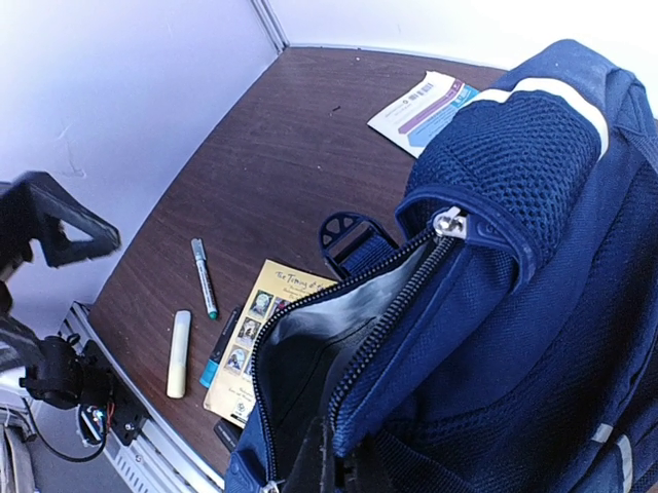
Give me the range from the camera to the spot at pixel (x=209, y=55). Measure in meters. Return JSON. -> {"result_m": 0.61}
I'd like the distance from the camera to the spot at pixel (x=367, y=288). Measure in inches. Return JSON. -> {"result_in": 4}
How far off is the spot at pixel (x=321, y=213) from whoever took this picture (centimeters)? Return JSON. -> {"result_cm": 46}
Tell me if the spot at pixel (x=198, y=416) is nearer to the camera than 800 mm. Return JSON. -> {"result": true}
